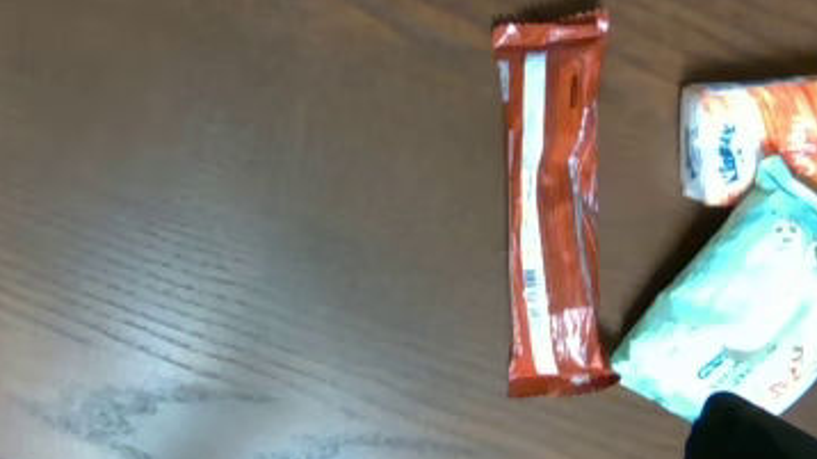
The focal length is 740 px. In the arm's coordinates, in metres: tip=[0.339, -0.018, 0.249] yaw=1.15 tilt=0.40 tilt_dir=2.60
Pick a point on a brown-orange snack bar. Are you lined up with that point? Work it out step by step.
Brown-orange snack bar: pixel (551, 53)
Going straight down, the gripper lands at: (301, 206)
Error right in the picture ~ 0.115 m
Error up in the picture ~ 0.073 m
Picture right, in the arm's axes = (cos(yaw), sin(yaw)) = (cos(1.15), sin(1.15)) = (0.408, 0.913)
Picture up, in the arm's axes = (-sin(yaw), cos(yaw)) = (-0.913, 0.408)
Move = error right * picture right + error up * picture up = 0.115 * (0.408, 0.913) + 0.073 * (-0.913, 0.408) = (-0.020, 0.135) m
Target = tip + move = (0.339, -0.018) + (-0.020, 0.135) = (0.319, 0.117) m
Length of the move = sqrt((-0.020)**2 + 0.135**2) = 0.136 m
Lined up (within 0.02 m)? 0.136 >= 0.02, so no
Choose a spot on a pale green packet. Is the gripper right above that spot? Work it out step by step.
Pale green packet: pixel (740, 332)
Going straight down, the gripper lands at: (301, 206)
Error right in the picture ~ 0.193 m
Error up in the picture ~ -0.050 m
Picture right, in the arm's axes = (cos(yaw), sin(yaw)) = (cos(1.15), sin(1.15)) = (0.408, 0.913)
Picture up, in the arm's axes = (-sin(yaw), cos(yaw)) = (-0.913, 0.408)
Move = error right * picture right + error up * picture up = 0.193 * (0.408, 0.913) + (-0.050) * (-0.913, 0.408) = (0.124, 0.156) m
Target = tip + move = (0.339, -0.018) + (0.124, 0.156) = (0.463, 0.138) m
Length of the move = sqrt(0.124**2 + 0.156**2) = 0.199 m
Lined up (within 0.02 m)? 0.199 >= 0.02, so no
